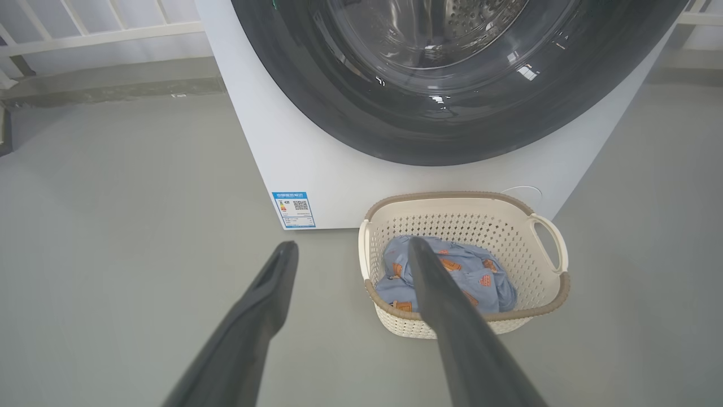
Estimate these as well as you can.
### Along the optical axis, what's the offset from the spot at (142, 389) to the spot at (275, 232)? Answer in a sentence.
The range offset of the spot at (275, 232) beyond the spot at (142, 389) is 0.196 m.

